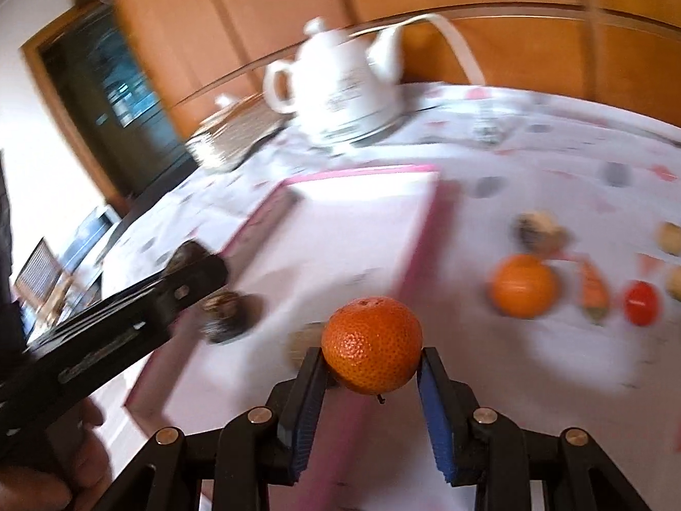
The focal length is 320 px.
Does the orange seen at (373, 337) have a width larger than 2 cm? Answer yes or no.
yes
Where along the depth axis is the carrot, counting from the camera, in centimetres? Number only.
16.5
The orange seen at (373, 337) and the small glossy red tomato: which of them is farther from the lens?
small glossy red tomato
